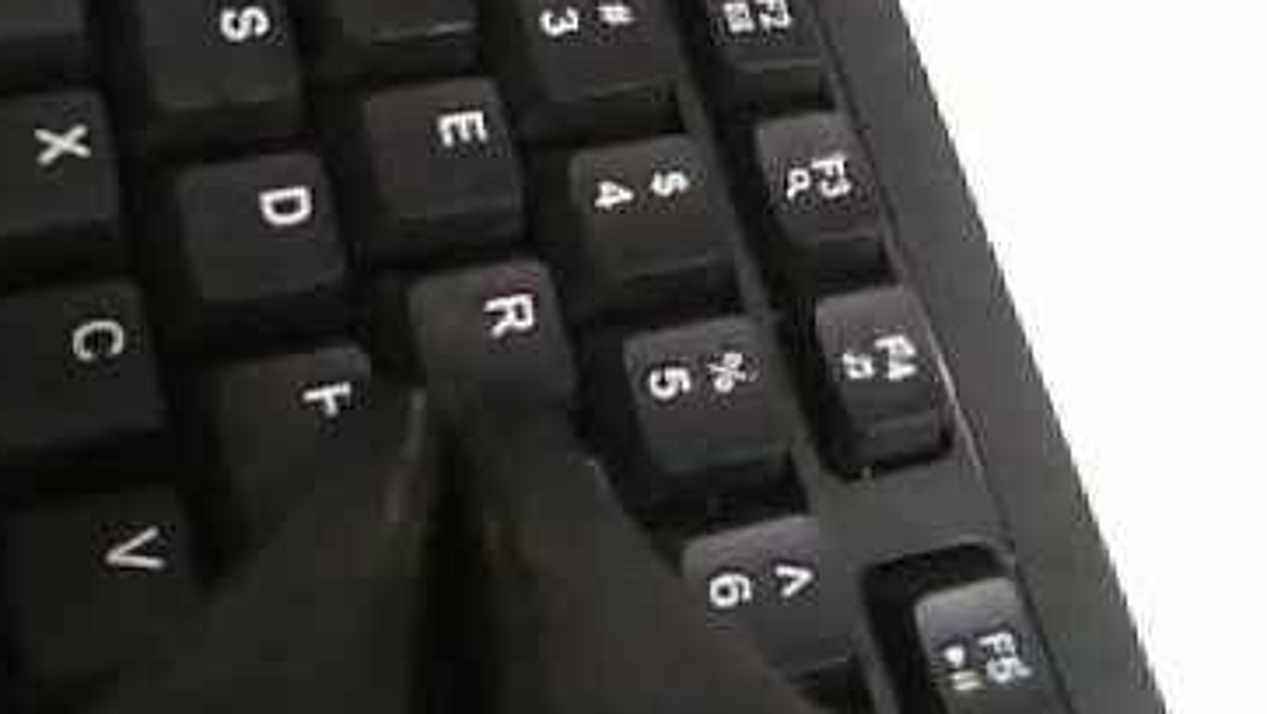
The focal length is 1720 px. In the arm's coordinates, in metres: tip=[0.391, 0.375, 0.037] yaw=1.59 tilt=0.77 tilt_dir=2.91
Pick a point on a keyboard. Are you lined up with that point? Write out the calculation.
Keyboard: pixel (82, 1)
Where the gripper would land if it went straight down: (349, 640)
Gap right in the image ≈ -0.027 m
Gap up in the image ≈ 0.059 m
Image right, in the arm's axes = (cos(yaw), sin(yaw)) = (cos(1.59), sin(1.59)) = (-0.019, 1.000)
Image up, in the arm's axes = (-sin(yaw), cos(yaw)) = (-1.000, -0.019)
Move = gap right * image right + gap up * image up = -0.027 * (-0.019, 1.000) + 0.059 * (-1.000, -0.019) = (-0.058, -0.028) m
Target = tip + move = (0.391, 0.375) + (-0.058, -0.028) = (0.333, 0.347) m
Distance to move = sqrt((-0.058)^2 + (-0.028)^2) = 0.064 m
Lined up (within 0.02 m)? 0.064 >= 0.02, so no
